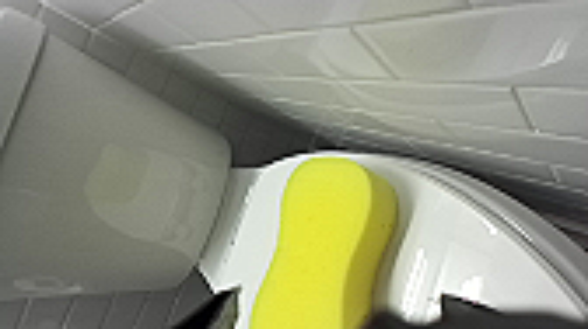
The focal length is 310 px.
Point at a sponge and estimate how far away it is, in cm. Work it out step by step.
Pixel: (327, 236)
Opposite edges: (279, 238), (377, 265)
Apparent size = sqrt((377 - 279)^2 + (265 - 238)^2) = 102 px
Real size: about 10.6 cm
Distance = focal length * real size / apparent size = 310 * 10.6 / 102 = 32.2 cm
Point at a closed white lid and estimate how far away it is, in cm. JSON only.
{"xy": [456, 253], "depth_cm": 27.8}
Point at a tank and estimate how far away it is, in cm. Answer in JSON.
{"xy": [106, 183], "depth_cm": 45.8}
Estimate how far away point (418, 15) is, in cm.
17.1
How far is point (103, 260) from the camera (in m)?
0.49
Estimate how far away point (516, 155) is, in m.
0.32
